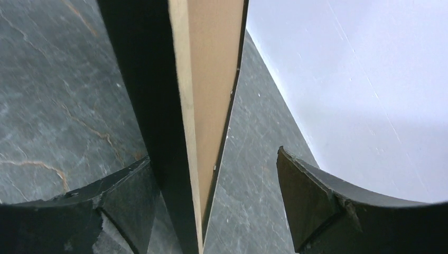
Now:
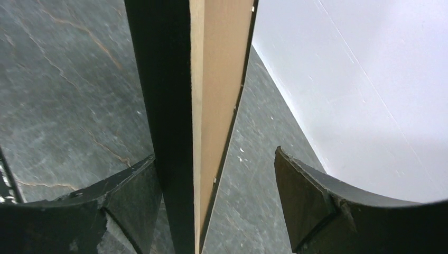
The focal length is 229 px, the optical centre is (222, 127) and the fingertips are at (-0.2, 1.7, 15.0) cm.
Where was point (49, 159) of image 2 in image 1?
[16, 134]
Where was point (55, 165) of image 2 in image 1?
[23, 141]
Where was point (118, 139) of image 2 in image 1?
[96, 113]
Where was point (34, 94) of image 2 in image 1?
out of view
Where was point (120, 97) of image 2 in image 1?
[96, 68]
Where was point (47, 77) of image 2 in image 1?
[7, 41]
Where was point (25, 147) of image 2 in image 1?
out of view
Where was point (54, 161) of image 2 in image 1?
[22, 136]
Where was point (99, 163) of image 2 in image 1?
[75, 139]
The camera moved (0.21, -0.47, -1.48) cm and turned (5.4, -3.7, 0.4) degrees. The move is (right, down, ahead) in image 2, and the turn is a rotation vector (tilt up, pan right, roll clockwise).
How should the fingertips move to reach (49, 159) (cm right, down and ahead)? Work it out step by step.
Match in image 1: (16, 134)
Lens distortion: small
Corrected for the turn = (16, 134) rotated by (-5.4, 3.7, -0.4) degrees = (40, 156)
Disparity in x = 40 − 49 = -9 px, too small to triangulate
Estimated depth ≈ 24.5 cm
Right of the camera ≈ -18.8 cm
Down from the camera ≈ 3.4 cm
Offset = (right, down, depth) − fingertips = (-18.8, 3.4, 24.5) − (-0.2, 1.7, 15.0) = (-18.6, 1.7, 9.5) cm
Is that point where the fingertips would close? no
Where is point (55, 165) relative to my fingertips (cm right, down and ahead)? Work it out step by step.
Match in image 1: (23, 141)
Lens distortion: small
Corrected for the turn = (23, 141) rotated by (-5.4, 3.7, -0.4) degrees = (46, 163)
Disparity in x = 46 − 55 = -9 px, too small to triangulate
Estimated depth ≈ 24.6 cm
Right of the camera ≈ -18.2 cm
Down from the camera ≈ 4.1 cm
Offset = (right, down, depth) − fingertips = (-18.2, 4.1, 24.6) − (-0.2, 1.7, 15.0) = (-18.0, 2.4, 9.6) cm
Is that point where the fingertips would close? no
